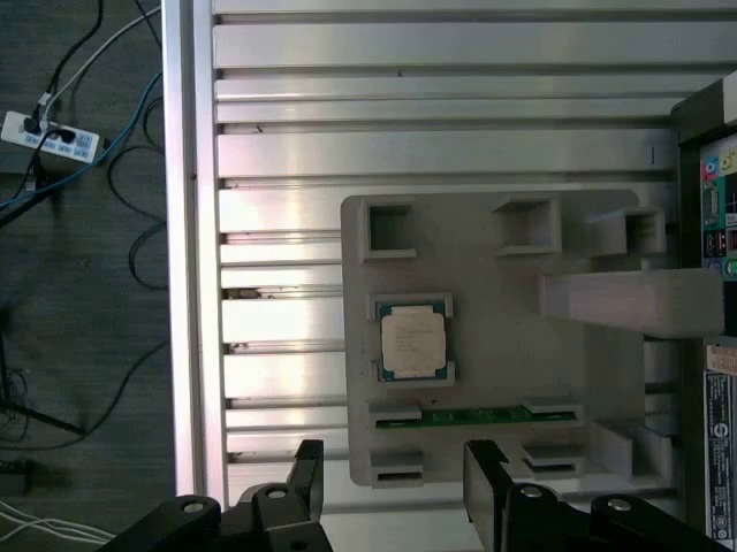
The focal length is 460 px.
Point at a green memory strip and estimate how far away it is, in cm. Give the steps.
Location: (513, 414)
Edges: (377, 420), (572, 412)
Size in the image = √((572 − 377)² + (420 − 412)²) = 195 px
Actual size ≈ 13.3 cm
Depth = focal length × actual size ÷ size in the image = 460 × 13.3 ÷ 195 = 31.4 cm
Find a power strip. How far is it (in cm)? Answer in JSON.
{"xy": [81, 150], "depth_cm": 113.1}
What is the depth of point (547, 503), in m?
0.107
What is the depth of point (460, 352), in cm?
32.7
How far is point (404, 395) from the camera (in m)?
0.325
